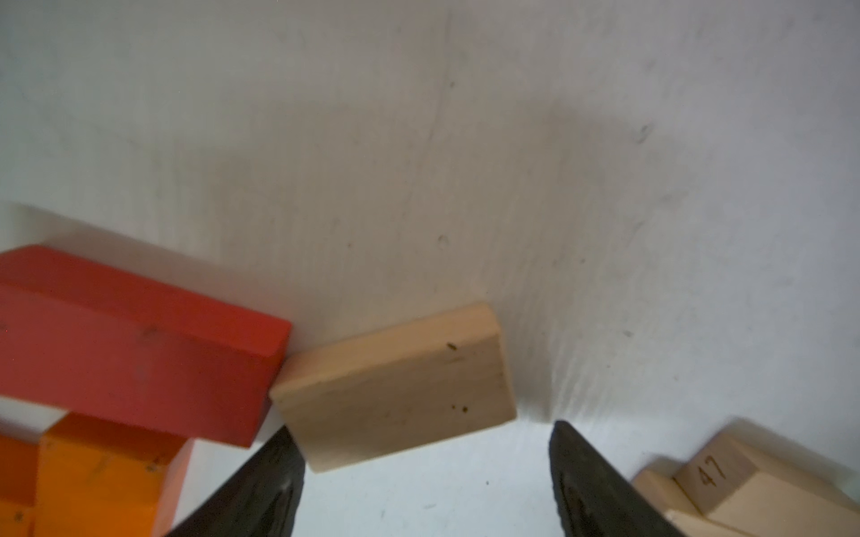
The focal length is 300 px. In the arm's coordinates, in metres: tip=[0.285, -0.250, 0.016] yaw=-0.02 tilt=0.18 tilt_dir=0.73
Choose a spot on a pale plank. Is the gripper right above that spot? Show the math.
Pale plank: pixel (395, 385)
Spot straight below the gripper: (427, 431)
Offset right in the image ≈ -0.009 m
Offset up in the image ≈ 0.029 m
Image right, in the arm's axes = (cos(yaw), sin(yaw)) = (cos(-0.02), sin(-0.02)) = (1.000, -0.020)
Image up, in the arm's axes = (-sin(yaw), cos(yaw)) = (0.020, 1.000)
Move = offset right × image right + offset up × image up = -0.009 × (1.000, -0.020) + 0.029 × (0.020, 1.000) = (-0.008, 0.029) m
Target = tip + move = (0.285, -0.250) + (-0.008, 0.029) = (0.277, -0.221) m
Length of the move = √((-0.008)² + 0.029²) = 0.030 m
Lined up (within 0.02 m)? 0.030 ≥ 0.02, so no
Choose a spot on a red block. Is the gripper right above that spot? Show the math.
Red block: pixel (130, 344)
Spot straight below the gripper: (427, 431)
Offset right in the image ≈ -0.066 m
Offset up in the image ≈ 0.044 m
Image right, in the arm's axes = (cos(yaw), sin(yaw)) = (cos(-0.02), sin(-0.02)) = (1.000, -0.020)
Image up, in the arm's axes = (-sin(yaw), cos(yaw)) = (0.020, 1.000)
Move = offset right × image right + offset up × image up = -0.066 × (1.000, -0.020) + 0.044 × (0.020, 1.000) = (-0.065, 0.045) m
Target = tip + move = (0.285, -0.250) + (-0.065, 0.045) = (0.220, -0.205) m
Length of the move = √((-0.065)² + 0.045²) = 0.079 m
Lined up (within 0.02 m)? 0.079 ≥ 0.02, so no
